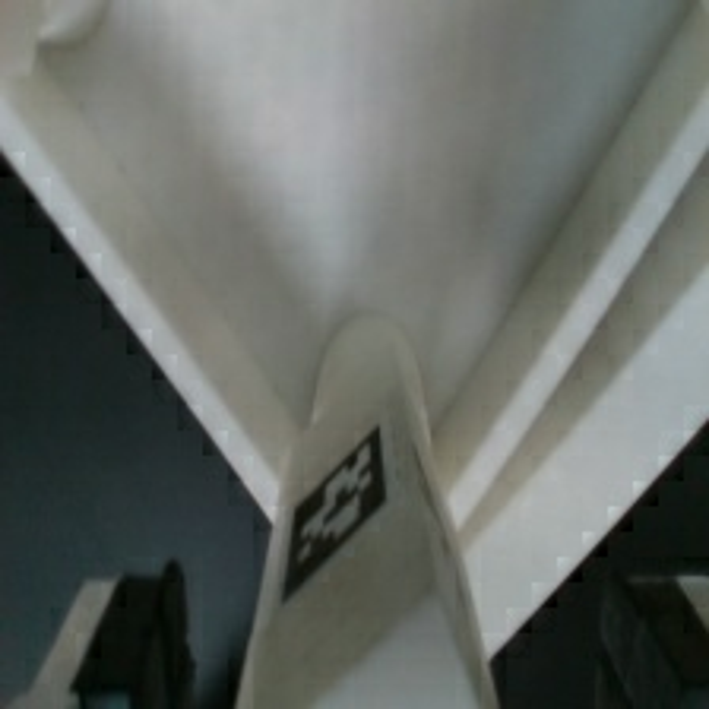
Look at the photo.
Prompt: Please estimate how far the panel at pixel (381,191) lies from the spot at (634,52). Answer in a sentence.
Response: The real-world distance between the panel at pixel (381,191) and the spot at (634,52) is approximately 2.8 inches.

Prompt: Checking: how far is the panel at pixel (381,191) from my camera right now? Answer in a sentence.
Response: The estimated depth of the panel at pixel (381,191) from the camera is 5.7 inches.

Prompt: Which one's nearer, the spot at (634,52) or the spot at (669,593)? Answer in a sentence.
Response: For the spot at (634,52) versus the spot at (669,593), closer to the camera is the spot at (669,593).

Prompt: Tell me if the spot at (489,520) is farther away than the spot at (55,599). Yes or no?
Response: no

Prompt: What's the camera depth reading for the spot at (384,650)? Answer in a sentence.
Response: The photo places the spot at (384,650) at a depth of 2.5 inches.

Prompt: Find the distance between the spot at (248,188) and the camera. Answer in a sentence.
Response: From the lens, the spot at (248,188) is about 5.7 inches away.

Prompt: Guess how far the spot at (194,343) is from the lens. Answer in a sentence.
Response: In this image, the depth of the spot at (194,343) is roughly 5.3 inches.

